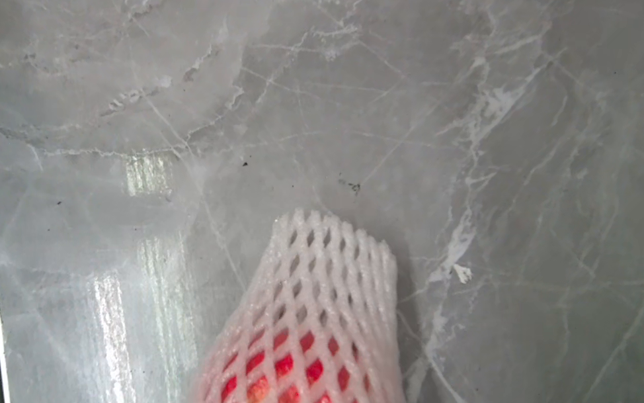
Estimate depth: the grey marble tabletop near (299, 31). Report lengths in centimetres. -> Around 21.4 cm.
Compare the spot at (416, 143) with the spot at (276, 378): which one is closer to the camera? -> The spot at (276, 378).
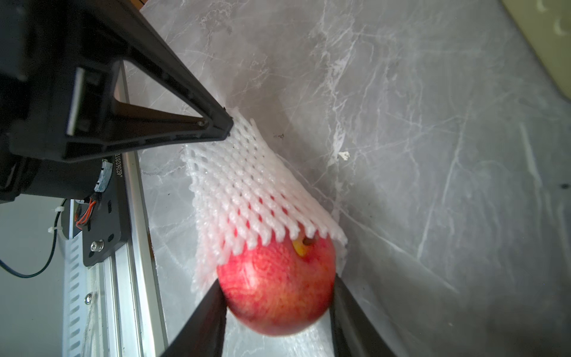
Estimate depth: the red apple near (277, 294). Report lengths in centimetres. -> Around 8.0 cm.
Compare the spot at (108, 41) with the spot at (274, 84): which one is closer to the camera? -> The spot at (108, 41).
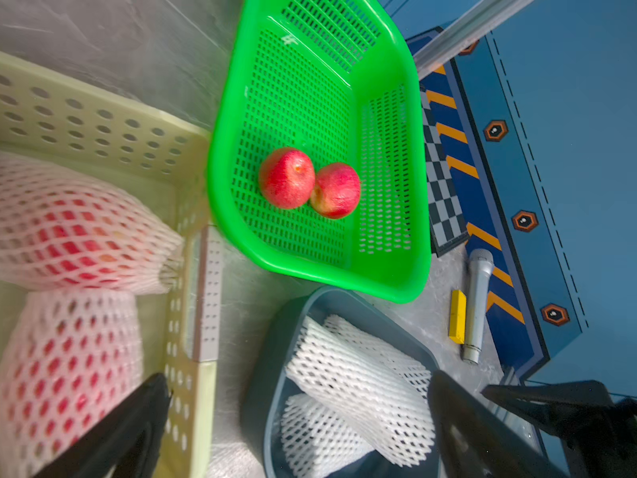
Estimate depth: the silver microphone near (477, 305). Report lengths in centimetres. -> Around 55.6 cm.
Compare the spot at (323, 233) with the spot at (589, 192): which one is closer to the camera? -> The spot at (323, 233).
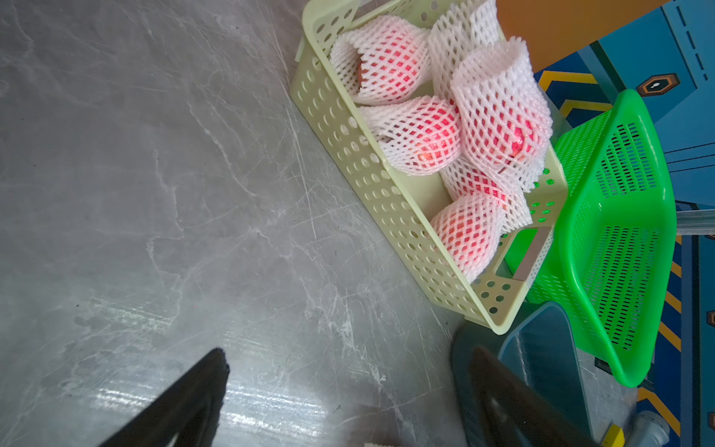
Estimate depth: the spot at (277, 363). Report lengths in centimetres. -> Around 21.5 cm.
